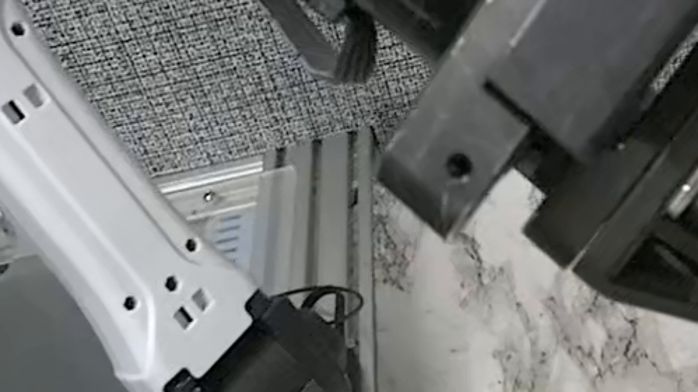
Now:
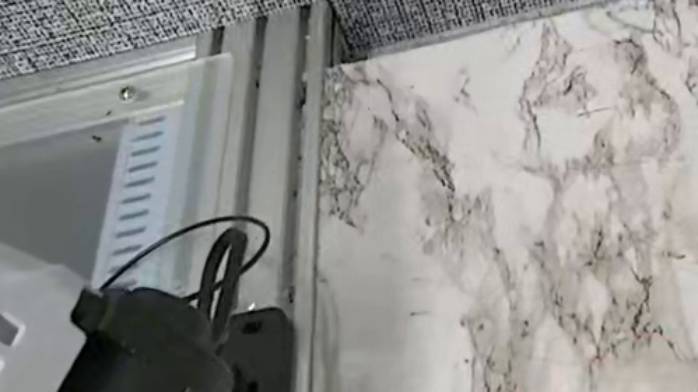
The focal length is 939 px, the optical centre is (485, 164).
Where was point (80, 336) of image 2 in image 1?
[247, 320]
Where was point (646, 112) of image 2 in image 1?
hidden
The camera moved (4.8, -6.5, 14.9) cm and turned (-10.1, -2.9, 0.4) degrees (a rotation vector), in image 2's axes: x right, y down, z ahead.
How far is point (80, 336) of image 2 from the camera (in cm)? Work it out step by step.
In image 1: (247, 320)
Lens distortion: small, but non-square pixels can throw off triangulation
Estimated depth ≈ 30.5 cm
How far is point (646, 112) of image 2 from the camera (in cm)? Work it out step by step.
In image 1: hidden, so can't triangulate
Estimated depth ≈ 51.4 cm
